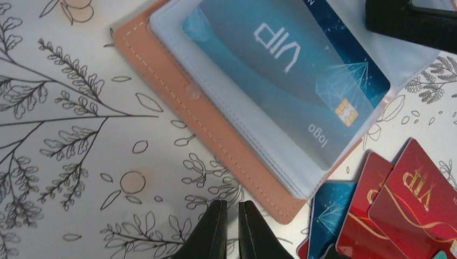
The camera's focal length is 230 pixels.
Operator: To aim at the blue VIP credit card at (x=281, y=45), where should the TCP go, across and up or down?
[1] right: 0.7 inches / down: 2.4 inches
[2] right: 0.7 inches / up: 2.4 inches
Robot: [2] right: 0.7 inches / up: 2.4 inches
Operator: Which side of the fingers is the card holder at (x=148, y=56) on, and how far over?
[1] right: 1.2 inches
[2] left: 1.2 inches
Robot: [2] left: 1.2 inches
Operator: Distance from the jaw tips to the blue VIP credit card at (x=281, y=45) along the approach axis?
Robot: 1.1 inches
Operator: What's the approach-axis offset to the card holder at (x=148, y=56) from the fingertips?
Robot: 0.6 inches
